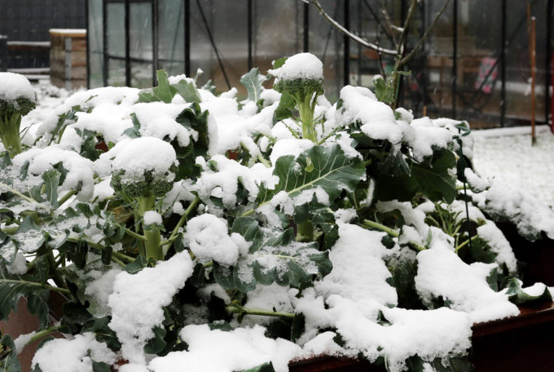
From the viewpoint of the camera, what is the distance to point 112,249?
142 cm

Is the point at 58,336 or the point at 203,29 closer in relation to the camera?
the point at 58,336

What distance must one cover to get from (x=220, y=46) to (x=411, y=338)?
8405mm

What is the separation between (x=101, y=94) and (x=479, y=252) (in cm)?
88

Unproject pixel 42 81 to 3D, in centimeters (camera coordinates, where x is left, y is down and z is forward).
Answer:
(400, -177, 1476)

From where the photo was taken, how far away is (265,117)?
6.03ft

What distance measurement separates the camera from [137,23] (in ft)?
32.6

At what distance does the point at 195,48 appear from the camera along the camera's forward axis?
9.30 metres

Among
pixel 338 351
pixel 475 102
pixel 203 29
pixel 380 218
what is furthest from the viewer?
pixel 475 102

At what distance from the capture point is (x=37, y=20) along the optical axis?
59.8ft

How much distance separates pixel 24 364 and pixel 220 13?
798 cm

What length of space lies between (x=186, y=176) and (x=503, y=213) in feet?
2.78

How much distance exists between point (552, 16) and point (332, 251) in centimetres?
1063

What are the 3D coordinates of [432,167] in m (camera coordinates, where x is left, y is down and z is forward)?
(-0.29, -0.03, 1.64)

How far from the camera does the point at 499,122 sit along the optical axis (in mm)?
11167

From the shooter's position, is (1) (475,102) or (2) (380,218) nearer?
(2) (380,218)

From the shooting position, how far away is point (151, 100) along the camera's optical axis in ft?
5.99

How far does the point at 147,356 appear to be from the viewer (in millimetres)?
1298

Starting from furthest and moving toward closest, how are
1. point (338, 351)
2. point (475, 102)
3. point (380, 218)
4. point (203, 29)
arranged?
point (475, 102), point (203, 29), point (380, 218), point (338, 351)

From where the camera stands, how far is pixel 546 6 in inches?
436

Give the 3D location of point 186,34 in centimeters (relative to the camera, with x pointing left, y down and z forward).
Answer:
(94, -157, 905)

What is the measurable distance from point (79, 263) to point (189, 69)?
26.1 ft

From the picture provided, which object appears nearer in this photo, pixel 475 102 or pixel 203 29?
pixel 203 29
